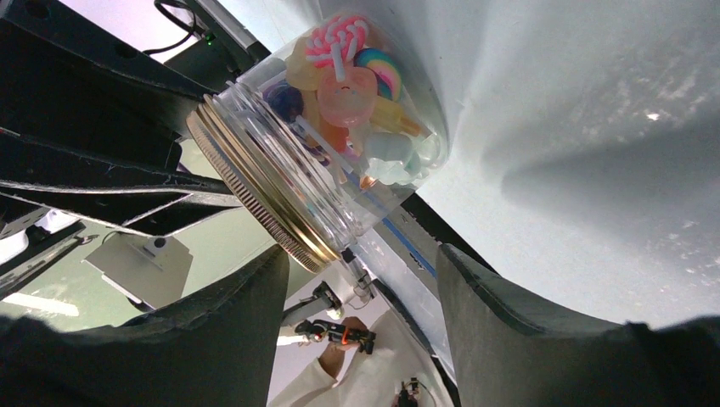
Input: How far do I shift left or right to line up with the gold lid? I need it in cm. Answer in JSON. Use signs: + is right.
Output: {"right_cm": -3.3}
Input: please estimate depth for the gold lid
I need it in cm. Answer in JSON.
Output: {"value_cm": 11.0}
